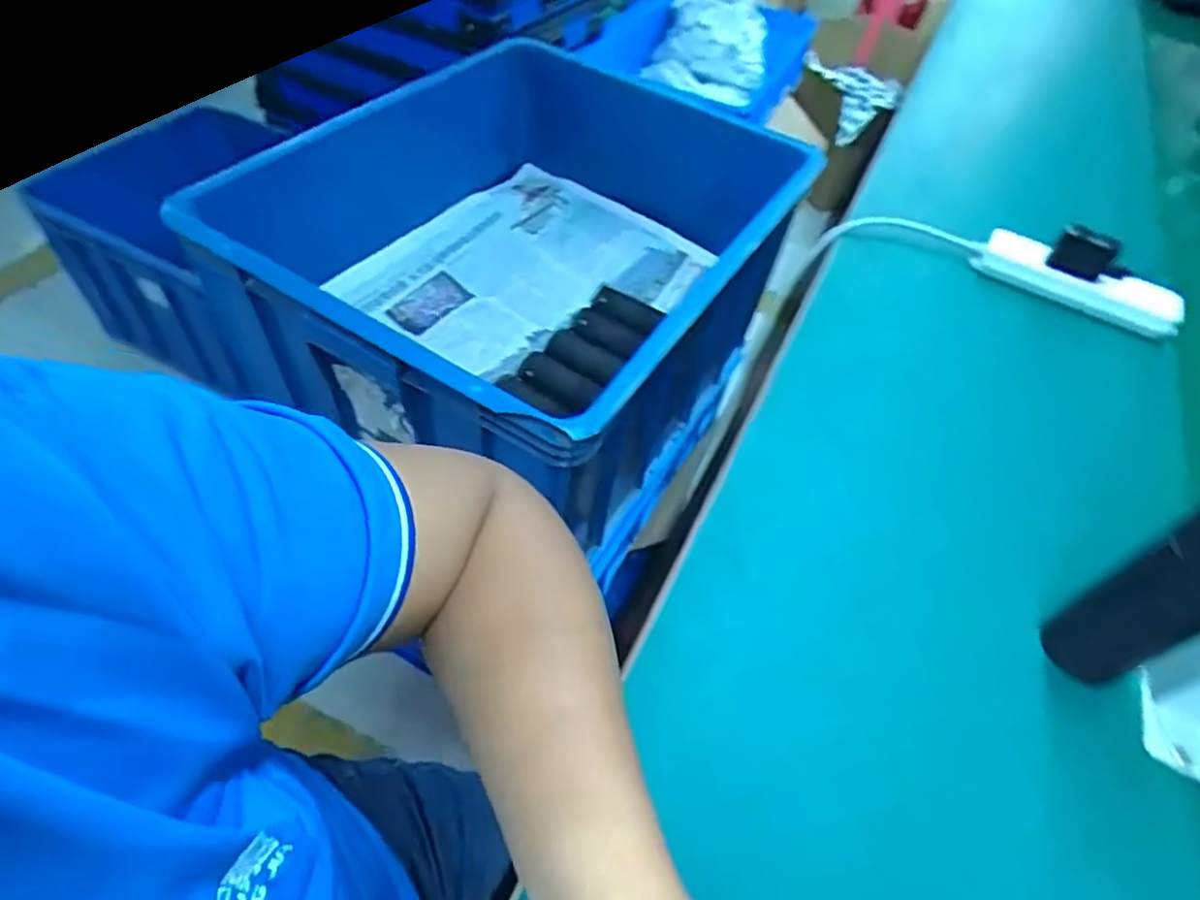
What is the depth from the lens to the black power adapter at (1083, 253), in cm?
67.6
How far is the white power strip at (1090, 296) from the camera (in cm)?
69.0
